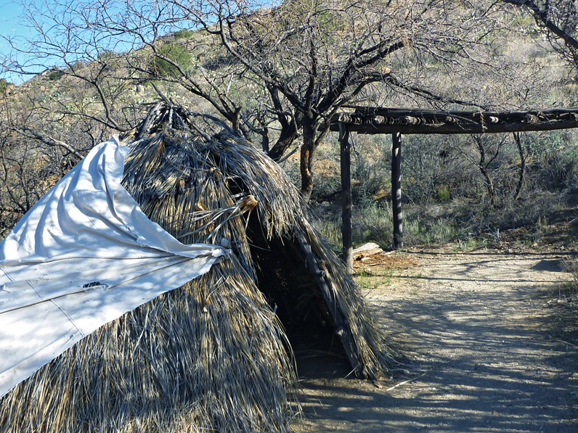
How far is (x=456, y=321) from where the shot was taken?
6545 mm

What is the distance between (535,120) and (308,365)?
5531mm

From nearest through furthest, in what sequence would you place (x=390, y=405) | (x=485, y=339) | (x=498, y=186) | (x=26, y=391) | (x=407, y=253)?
(x=26, y=391) → (x=390, y=405) → (x=485, y=339) → (x=407, y=253) → (x=498, y=186)

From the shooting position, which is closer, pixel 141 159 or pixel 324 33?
pixel 141 159

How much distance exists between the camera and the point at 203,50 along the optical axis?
28.0 feet

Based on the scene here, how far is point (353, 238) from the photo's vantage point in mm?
11938

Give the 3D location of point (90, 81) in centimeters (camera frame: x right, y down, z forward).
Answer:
(-253, -172, 681)

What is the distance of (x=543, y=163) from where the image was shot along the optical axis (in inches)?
496

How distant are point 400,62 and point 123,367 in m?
5.75

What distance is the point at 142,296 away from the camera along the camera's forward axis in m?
4.00

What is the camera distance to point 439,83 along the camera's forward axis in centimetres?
824

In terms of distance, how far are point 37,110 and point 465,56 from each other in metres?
6.62

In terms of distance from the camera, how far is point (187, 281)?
4.11 metres

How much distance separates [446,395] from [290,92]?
417 centimetres

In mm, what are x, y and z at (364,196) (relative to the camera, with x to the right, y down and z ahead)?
(1945, -512, 13982)

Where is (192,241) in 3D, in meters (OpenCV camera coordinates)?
(-0.79, 0.21, 4.39)

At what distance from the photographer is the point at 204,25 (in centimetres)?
651

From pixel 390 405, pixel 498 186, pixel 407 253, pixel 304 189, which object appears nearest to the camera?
pixel 390 405

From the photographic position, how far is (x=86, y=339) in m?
3.83

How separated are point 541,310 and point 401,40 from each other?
3.73 meters

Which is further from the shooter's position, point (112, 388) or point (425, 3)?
point (425, 3)

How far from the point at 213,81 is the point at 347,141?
7.78ft

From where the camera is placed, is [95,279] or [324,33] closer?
[95,279]
